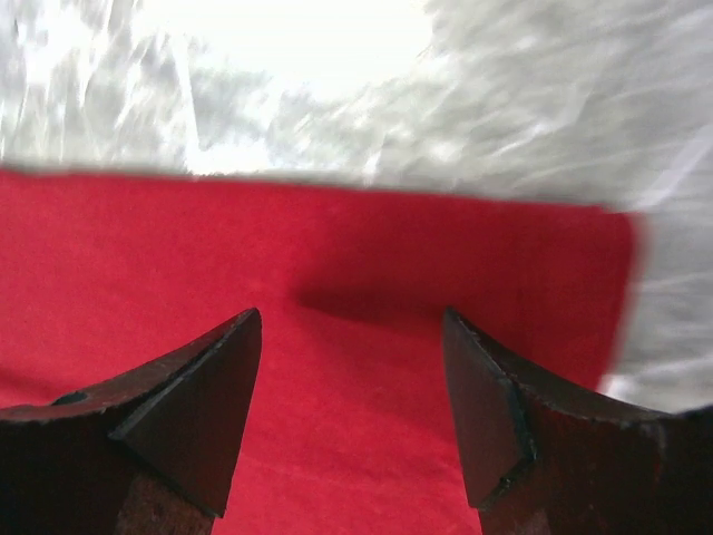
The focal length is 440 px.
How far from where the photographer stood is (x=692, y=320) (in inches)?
5.03

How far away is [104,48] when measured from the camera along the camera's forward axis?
0.145m

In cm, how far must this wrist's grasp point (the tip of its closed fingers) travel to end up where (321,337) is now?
2.6

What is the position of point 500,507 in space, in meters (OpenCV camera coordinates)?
(0.026, 0.047, 0.085)

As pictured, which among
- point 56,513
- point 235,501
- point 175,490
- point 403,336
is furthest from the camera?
point 235,501

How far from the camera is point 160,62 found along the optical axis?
141 millimetres

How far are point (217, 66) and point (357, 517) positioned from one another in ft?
0.676

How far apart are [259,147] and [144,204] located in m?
0.056

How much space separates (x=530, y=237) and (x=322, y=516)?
0.178m

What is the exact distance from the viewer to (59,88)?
0.157 meters

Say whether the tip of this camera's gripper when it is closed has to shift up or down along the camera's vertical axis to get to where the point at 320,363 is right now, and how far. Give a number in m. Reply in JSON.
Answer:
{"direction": "down", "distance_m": 0.021}

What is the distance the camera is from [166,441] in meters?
0.079

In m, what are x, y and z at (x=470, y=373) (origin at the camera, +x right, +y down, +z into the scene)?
(0.026, 0.026, 0.107)

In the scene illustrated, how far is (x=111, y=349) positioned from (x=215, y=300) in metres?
0.074

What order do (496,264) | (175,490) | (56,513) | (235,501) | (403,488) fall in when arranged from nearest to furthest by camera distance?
(56,513), (175,490), (496,264), (403,488), (235,501)

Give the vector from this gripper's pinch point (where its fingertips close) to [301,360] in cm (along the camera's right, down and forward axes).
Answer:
(-2.1, 2.0, 2.9)

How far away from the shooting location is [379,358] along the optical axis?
6.57 inches

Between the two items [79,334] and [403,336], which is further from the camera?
[79,334]

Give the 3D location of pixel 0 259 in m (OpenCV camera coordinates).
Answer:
(-0.171, -0.003, 0.203)

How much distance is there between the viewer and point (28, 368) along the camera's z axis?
236 mm

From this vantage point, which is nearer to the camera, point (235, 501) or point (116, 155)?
point (116, 155)

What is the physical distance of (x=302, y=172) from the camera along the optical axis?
0.471 feet

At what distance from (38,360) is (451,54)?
0.251 meters

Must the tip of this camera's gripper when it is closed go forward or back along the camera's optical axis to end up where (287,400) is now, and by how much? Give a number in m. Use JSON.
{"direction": "forward", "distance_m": 0.041}

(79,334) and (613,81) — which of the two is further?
(79,334)

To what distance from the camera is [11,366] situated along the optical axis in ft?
0.786

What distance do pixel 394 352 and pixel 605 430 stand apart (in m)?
0.119
